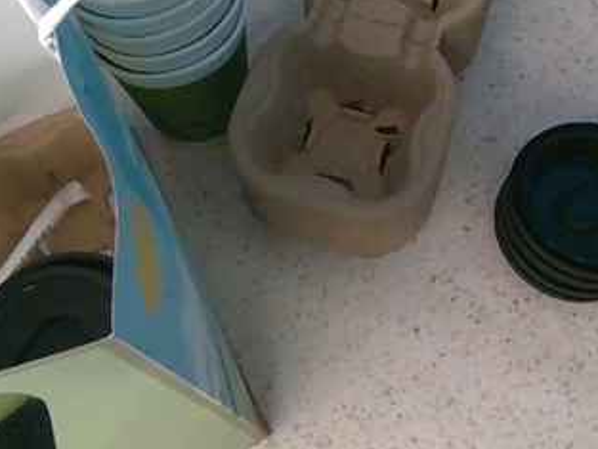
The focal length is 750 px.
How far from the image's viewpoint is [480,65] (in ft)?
1.571

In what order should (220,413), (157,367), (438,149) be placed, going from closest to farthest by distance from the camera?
(157,367), (220,413), (438,149)

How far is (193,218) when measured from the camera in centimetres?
45.7

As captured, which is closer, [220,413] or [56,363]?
[56,363]

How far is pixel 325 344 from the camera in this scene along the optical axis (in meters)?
0.426

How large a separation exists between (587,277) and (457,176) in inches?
4.29

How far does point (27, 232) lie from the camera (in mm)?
451

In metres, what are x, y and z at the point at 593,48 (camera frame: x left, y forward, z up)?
(-0.195, 0.477, 0.116)

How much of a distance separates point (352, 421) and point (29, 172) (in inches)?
9.15

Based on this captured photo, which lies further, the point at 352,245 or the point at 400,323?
the point at 400,323

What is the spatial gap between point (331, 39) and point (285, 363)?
0.180m

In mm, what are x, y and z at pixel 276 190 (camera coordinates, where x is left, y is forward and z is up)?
(10, 352, 17)

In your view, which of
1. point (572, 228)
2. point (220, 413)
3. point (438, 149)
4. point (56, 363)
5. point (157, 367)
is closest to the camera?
point (56, 363)

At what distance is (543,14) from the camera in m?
0.488

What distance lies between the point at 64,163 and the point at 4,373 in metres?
0.301

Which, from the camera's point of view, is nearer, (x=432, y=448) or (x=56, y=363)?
(x=56, y=363)

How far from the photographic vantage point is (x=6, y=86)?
393mm

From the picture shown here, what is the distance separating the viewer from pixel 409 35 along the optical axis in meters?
0.375

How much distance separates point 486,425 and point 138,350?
0.277m

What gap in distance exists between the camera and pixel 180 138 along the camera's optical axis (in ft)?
1.511

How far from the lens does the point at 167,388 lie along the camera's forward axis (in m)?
0.220

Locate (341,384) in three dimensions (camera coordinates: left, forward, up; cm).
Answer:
(-2.3, 41.9, -8.7)

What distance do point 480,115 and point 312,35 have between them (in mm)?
139
